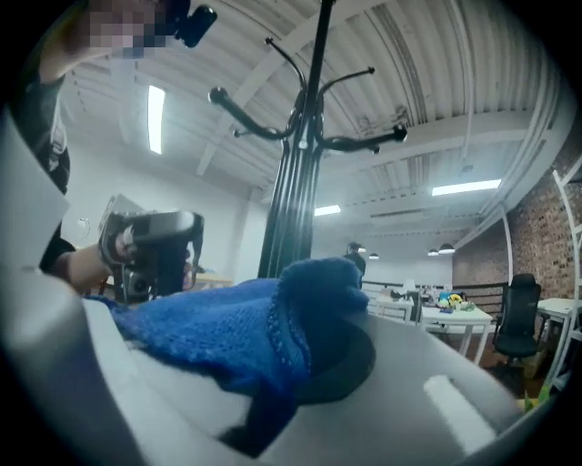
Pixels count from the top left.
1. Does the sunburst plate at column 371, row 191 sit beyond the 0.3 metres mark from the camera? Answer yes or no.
I don't see a sunburst plate.
2. In the actual world, the point at column 195, row 207 is how far from the point at column 332, row 190? Give it in m.
about 3.13 metres
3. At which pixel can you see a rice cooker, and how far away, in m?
There isn't a rice cooker in this view.
4. Do you have the pole in sight? Answer yes or no.
yes
5. What's the distance from my viewpoint to the point at column 255, row 217? Give it in m.
about 3.44 metres
